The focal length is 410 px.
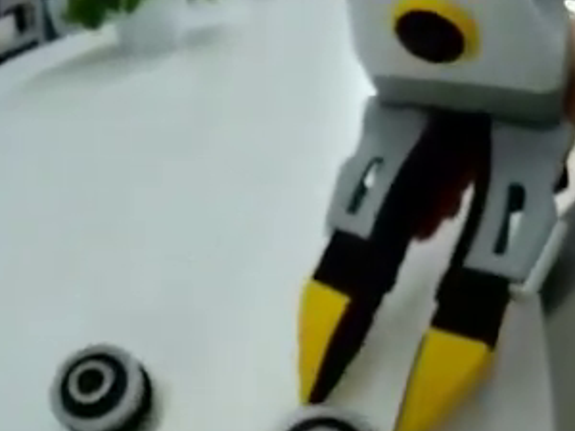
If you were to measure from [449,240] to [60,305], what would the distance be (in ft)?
0.76

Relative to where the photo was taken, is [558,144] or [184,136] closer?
[558,144]

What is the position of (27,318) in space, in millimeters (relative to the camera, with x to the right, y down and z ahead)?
(-147, 52, 189)

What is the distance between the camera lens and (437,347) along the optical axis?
4.62 inches

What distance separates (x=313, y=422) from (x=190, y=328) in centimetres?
8.3

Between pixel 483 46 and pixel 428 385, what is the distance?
10.8 centimetres

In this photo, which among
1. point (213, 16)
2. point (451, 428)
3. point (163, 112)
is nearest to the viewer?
point (451, 428)

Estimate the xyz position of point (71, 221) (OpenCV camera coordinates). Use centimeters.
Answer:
(-15.3, 0.0, 26.1)

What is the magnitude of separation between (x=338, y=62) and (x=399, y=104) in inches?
17.98

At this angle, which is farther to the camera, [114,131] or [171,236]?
[114,131]

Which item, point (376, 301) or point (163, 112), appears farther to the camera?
point (163, 112)

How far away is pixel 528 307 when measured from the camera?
0.19 m

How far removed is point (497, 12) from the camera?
94 mm

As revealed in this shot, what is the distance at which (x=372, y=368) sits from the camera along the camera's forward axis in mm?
166

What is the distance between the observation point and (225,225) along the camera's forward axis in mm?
251

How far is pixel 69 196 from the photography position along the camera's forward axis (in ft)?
0.94

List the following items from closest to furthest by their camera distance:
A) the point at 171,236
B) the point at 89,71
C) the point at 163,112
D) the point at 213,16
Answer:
the point at 171,236 < the point at 163,112 < the point at 89,71 < the point at 213,16

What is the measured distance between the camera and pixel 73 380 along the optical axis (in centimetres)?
13.7

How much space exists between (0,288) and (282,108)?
30.9cm

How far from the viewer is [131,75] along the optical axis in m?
0.56

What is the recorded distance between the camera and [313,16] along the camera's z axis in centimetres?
99.7

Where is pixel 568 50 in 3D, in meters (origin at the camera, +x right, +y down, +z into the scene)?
(0.095, -0.061, 0.109)

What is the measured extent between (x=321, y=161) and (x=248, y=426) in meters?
0.21
